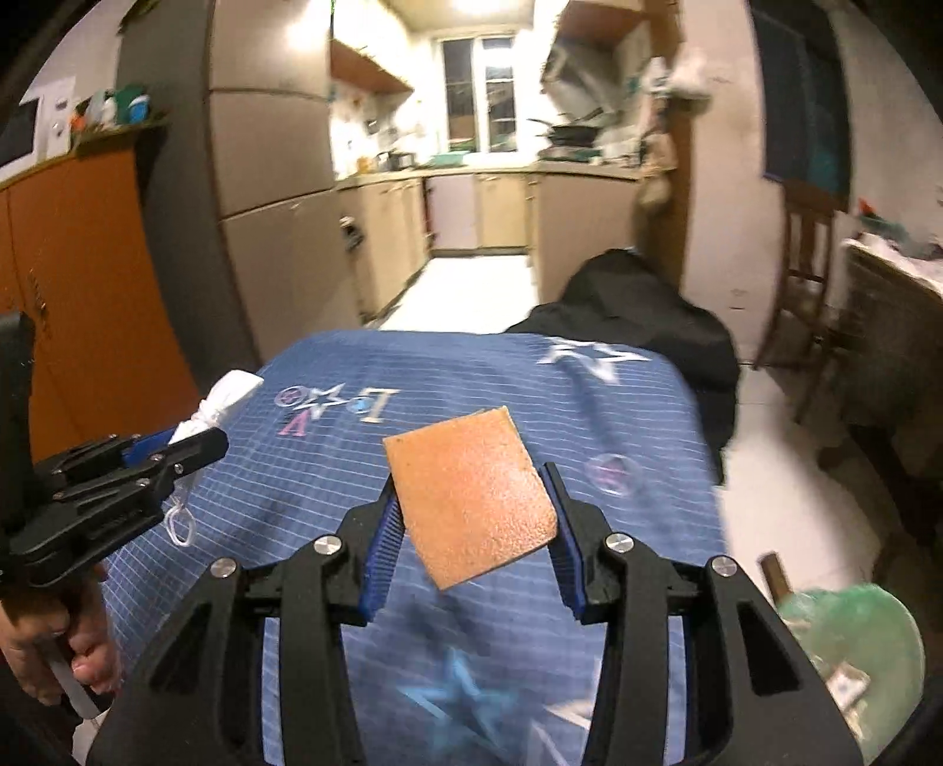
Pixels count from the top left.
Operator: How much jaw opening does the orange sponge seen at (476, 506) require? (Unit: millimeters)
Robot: 39 mm
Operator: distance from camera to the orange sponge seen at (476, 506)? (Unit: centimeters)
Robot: 9.4 cm
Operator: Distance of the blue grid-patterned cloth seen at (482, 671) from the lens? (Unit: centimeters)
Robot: 17.0 cm
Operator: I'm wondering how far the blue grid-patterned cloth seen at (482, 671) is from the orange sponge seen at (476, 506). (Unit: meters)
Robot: 0.158 m
